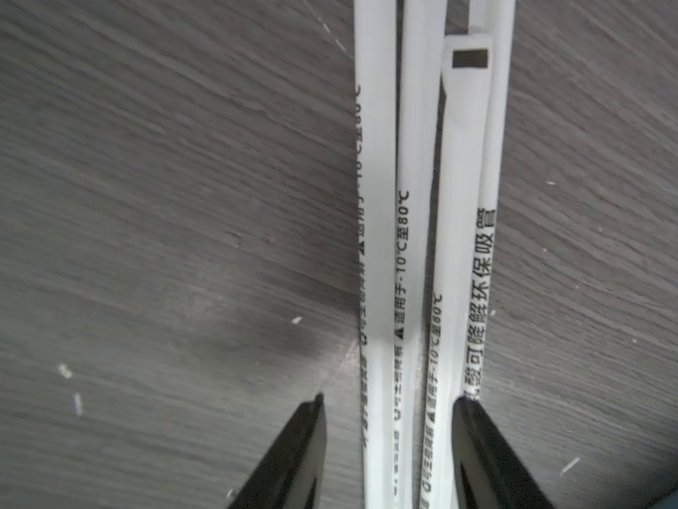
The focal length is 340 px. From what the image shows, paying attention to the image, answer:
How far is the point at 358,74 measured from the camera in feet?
0.301

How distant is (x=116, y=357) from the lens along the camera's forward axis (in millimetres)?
112

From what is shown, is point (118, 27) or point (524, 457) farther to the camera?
point (524, 457)

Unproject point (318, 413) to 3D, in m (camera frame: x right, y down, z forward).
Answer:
(-0.005, 0.042, 0.100)

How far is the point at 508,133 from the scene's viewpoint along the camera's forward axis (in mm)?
98

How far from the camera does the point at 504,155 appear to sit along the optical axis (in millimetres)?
100

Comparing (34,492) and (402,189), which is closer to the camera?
(402,189)

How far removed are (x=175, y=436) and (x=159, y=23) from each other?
11.4 cm

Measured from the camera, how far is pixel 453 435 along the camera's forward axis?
0.080 meters

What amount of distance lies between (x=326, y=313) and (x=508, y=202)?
6.8 cm

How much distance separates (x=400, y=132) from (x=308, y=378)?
0.080 m

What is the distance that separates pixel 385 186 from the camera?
0.099 m

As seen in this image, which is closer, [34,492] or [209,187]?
[209,187]

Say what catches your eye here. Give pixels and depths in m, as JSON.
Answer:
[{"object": "straws", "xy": [418, 149], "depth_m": 0.096}]

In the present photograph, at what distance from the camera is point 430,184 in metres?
0.100

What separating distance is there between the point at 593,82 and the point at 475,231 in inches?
2.26

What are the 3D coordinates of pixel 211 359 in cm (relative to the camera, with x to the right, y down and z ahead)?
(-3.9, 3.0, 11.4)

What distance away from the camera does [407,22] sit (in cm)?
8.9
